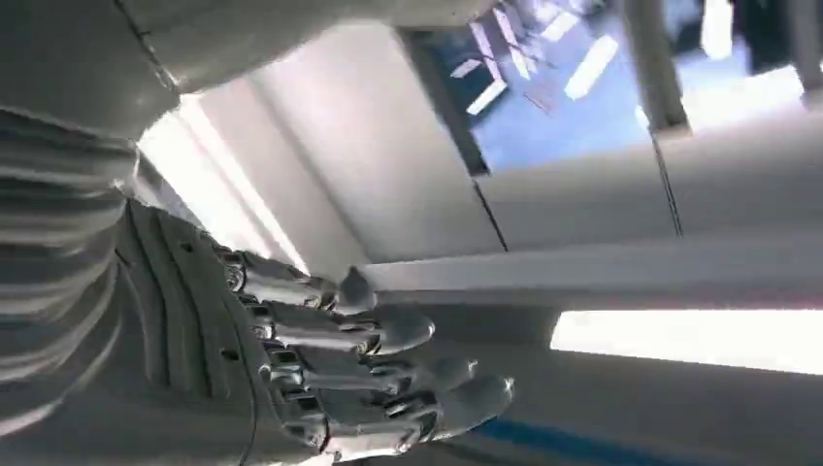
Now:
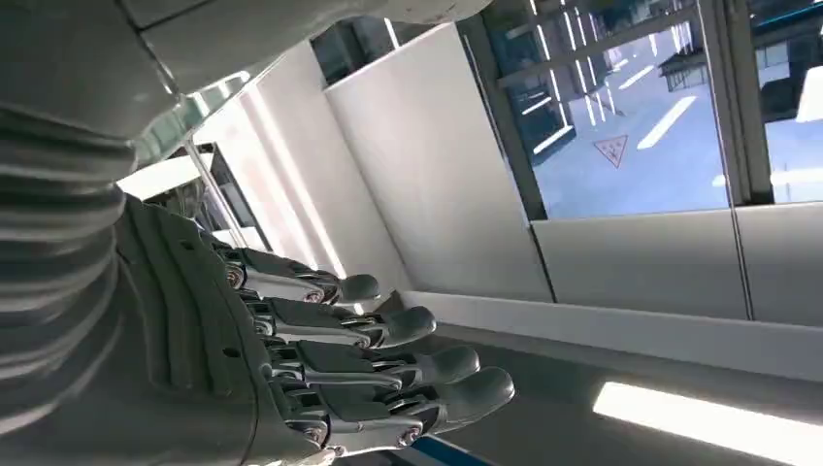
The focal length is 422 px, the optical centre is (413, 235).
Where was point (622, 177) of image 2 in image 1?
[554, 124]
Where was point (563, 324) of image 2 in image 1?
[518, 274]
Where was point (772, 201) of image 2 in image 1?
[689, 132]
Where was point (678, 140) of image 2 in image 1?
[601, 82]
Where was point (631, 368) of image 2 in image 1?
[583, 304]
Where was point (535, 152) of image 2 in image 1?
[472, 113]
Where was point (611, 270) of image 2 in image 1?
[555, 215]
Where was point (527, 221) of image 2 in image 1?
[471, 179]
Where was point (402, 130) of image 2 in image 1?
[336, 104]
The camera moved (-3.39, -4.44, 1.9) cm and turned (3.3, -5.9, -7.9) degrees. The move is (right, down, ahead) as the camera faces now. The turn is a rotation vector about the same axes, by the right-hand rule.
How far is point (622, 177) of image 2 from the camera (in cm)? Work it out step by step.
Same point in image 1: (554, 124)
Lens distortion: small
Corrected for the turn = (554, 124) rotated by (-3.3, 5.9, 7.9) degrees = (615, 169)
Parallax in y = 169 - 177 = -8 px, too small to triangulate
Depth by eye ≈ 256.4 cm
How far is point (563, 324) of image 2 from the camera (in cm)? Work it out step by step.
Same point in image 1: (518, 274)
Lens distortion: small
Corrected for the turn = (518, 274) rotated by (-3.3, 5.9, 7.9) degrees = (558, 318)
Parallax in y = 318 - 324 = -6 px, too small to triangulate
Depth by eye ≈ 314.6 cm
